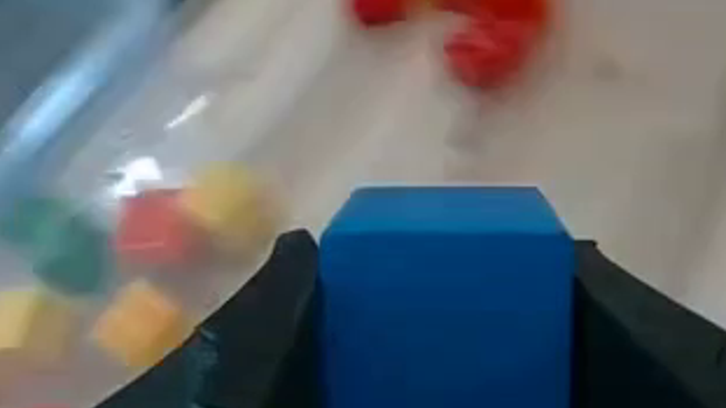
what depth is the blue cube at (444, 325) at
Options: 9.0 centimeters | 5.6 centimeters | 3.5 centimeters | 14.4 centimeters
9.0 centimeters
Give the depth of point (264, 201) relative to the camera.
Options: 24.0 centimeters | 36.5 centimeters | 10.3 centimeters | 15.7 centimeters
36.5 centimeters
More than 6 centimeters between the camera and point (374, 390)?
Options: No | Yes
Yes
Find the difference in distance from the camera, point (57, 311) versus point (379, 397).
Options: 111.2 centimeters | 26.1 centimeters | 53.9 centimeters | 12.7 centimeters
26.1 centimeters
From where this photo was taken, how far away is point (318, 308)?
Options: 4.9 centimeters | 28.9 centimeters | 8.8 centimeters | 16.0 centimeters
8.8 centimeters
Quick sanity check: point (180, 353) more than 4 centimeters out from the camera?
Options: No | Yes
Yes
